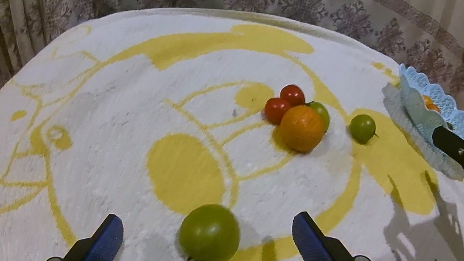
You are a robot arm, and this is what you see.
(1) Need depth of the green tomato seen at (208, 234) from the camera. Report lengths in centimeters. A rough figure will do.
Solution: 11 cm
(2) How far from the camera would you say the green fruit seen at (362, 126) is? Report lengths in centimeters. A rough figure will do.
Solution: 20 cm
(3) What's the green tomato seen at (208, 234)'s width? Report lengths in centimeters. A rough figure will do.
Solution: 3 cm
